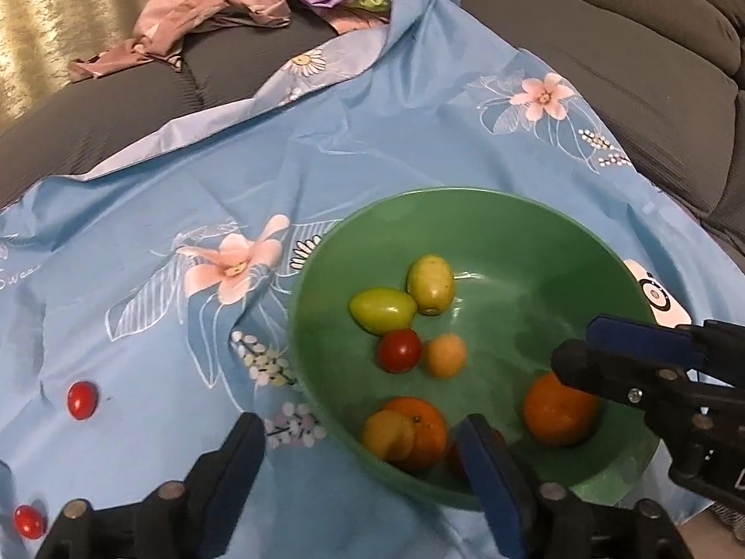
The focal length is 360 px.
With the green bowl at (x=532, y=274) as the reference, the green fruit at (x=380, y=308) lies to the left in the picture.
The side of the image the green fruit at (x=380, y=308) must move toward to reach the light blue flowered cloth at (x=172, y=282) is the left.
